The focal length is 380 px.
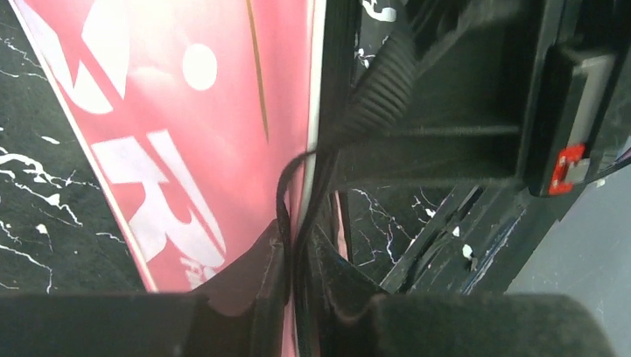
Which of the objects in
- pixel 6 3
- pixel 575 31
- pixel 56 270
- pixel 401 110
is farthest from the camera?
pixel 56 270

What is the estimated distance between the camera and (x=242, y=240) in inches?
11.31

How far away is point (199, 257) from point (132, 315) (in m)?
0.27

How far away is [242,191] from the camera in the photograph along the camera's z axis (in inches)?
11.16

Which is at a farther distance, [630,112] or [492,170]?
[492,170]

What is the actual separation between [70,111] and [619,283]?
2.303 feet

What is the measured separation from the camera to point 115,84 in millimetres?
241

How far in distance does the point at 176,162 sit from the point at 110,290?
0.345ft

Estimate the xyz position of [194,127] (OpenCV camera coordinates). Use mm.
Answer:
(-84, -36, 261)

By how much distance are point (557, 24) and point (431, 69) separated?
3.5 cm

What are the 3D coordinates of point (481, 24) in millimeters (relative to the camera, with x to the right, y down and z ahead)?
(48, -44, 111)

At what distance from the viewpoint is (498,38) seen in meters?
0.12

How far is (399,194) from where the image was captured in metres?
0.36

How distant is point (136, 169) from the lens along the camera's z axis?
0.840ft

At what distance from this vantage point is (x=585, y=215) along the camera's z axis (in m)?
0.50

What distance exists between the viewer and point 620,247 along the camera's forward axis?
1.779 ft
